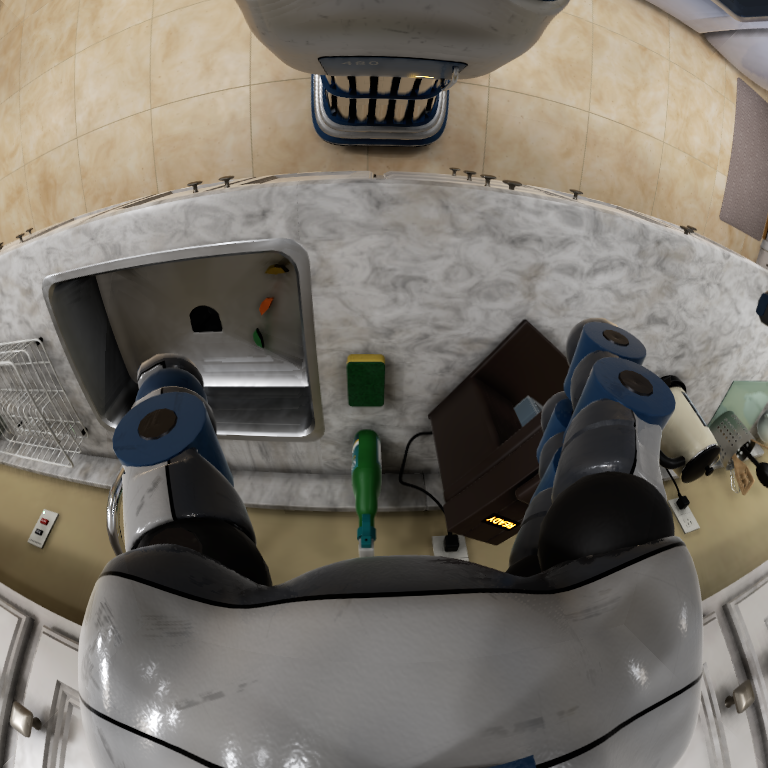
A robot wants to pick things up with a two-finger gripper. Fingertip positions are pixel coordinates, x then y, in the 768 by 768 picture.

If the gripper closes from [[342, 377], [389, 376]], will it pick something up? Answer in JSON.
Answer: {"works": true}

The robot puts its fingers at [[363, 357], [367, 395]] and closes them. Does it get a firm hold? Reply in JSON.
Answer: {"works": false, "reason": "too_narrow"}

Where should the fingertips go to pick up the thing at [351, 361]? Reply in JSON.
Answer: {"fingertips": [[342, 377], [389, 377]]}

